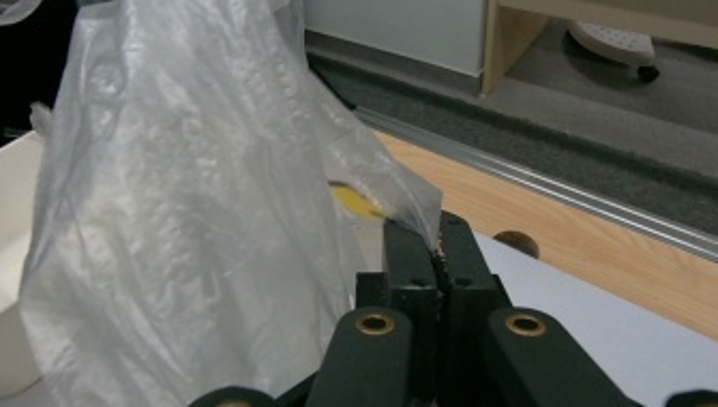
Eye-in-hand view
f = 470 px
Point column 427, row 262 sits 0.087 m from the camera.
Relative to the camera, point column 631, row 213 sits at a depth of 1.192 m.
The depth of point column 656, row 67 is 1.541 m.
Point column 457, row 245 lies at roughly 0.091 m from the camera.
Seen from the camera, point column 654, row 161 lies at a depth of 1.309 m.
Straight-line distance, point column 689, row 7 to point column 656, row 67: 0.486 m.
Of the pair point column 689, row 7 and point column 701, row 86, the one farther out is point column 701, row 86.
